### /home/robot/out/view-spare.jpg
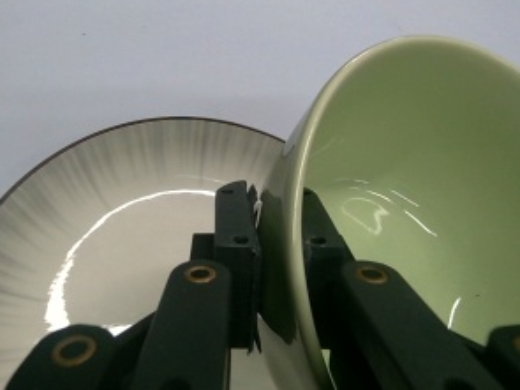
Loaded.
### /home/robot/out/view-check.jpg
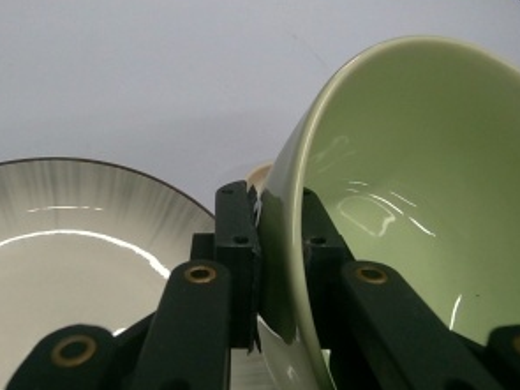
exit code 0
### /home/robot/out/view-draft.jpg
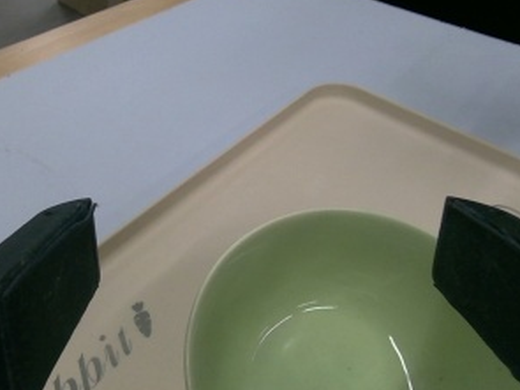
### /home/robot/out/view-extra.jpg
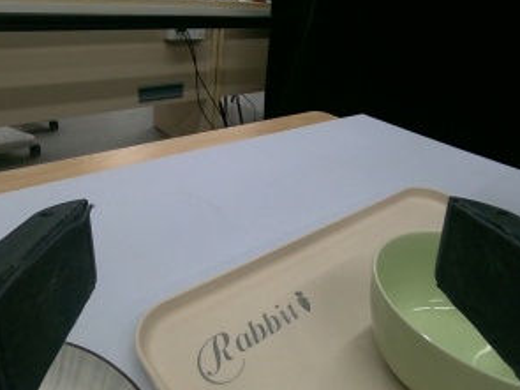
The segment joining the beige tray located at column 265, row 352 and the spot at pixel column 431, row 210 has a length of 10.9 inches.
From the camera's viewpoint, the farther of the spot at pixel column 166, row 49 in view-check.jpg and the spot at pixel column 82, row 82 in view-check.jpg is the spot at pixel column 166, row 49 in view-check.jpg.
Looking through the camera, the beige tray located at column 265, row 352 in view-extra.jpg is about 9.5 inches away.
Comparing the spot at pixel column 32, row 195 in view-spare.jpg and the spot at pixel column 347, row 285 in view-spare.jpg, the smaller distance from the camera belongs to the spot at pixel column 347, row 285 in view-spare.jpg.
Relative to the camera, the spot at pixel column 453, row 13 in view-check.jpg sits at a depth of 19.4 inches.
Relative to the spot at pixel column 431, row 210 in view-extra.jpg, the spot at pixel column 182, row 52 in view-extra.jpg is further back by 39.7 inches.
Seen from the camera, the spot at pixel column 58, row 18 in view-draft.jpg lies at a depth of 58.2 inches.
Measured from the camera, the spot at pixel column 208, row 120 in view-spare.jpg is 7.0 inches away.
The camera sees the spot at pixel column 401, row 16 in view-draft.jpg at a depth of 18.1 inches.
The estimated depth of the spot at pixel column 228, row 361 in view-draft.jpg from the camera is 6.4 inches.
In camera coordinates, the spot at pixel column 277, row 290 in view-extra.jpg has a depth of 11.5 inches.
